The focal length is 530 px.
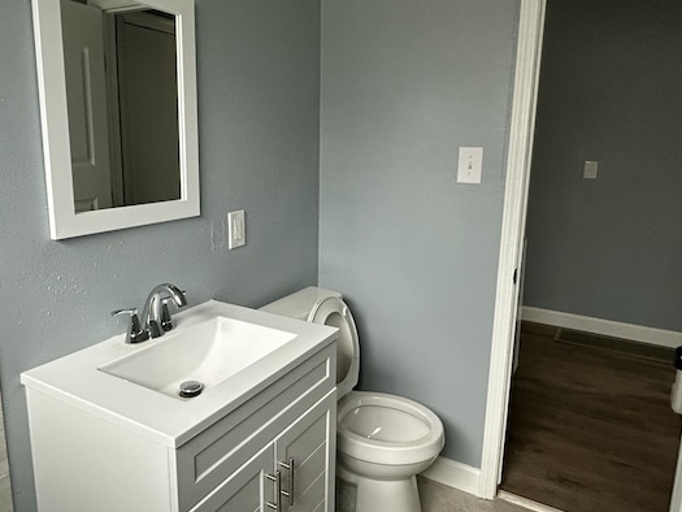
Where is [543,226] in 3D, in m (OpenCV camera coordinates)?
(1.53, -0.22, 4.00)

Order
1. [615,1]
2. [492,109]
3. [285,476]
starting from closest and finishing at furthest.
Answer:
[285,476] → [492,109] → [615,1]

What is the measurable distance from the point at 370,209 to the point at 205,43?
914 mm

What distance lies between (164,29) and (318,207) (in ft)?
3.33

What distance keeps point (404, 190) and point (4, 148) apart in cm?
137

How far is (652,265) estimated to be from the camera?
3653 millimetres

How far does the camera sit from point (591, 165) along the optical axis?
3.74 metres

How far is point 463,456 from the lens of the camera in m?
2.19

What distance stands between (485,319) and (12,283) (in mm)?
1550

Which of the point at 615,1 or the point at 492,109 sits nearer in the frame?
the point at 492,109

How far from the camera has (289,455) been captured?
138 cm

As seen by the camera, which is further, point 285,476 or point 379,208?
point 379,208

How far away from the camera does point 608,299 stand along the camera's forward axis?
3858 millimetres

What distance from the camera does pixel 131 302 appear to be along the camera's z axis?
146 centimetres

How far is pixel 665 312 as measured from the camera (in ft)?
12.1

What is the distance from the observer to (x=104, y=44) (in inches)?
51.2

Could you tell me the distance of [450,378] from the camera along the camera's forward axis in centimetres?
215

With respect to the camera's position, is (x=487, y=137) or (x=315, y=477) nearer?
(x=315, y=477)

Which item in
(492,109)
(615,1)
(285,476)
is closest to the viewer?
(285,476)

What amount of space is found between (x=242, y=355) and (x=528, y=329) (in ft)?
10.0

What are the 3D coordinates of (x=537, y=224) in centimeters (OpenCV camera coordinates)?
(148, -24, 402)

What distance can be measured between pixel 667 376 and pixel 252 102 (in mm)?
3023

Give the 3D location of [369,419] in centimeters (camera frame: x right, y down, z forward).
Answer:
(11, 63, 207)
